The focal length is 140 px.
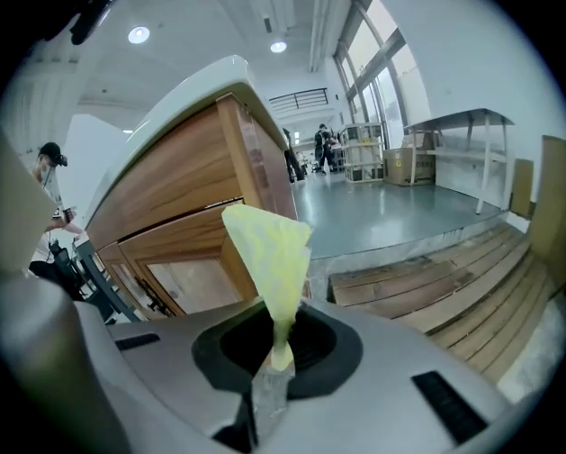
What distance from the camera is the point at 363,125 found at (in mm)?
1574

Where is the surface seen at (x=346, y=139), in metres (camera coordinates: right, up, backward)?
(0.986, 1.359, -1.772)

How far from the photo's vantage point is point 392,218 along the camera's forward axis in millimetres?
765

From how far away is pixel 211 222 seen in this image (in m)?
0.106

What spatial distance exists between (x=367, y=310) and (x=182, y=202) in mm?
594

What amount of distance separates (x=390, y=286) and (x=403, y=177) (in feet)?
5.472

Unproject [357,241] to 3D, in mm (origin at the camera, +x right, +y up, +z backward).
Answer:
(378, -75, -635)

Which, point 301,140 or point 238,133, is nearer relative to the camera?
point 238,133

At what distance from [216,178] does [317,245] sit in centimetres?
65.3

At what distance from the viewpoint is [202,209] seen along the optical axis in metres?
0.102

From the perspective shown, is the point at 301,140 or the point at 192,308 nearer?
the point at 192,308

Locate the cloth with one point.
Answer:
(266, 249)

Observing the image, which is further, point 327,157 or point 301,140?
point 301,140

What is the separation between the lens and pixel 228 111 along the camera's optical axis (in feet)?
0.223

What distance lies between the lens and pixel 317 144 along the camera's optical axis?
13.158ft

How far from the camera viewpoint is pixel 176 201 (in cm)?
10.0

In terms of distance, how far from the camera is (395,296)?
0.404 m

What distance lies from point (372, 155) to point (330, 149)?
2.573 meters
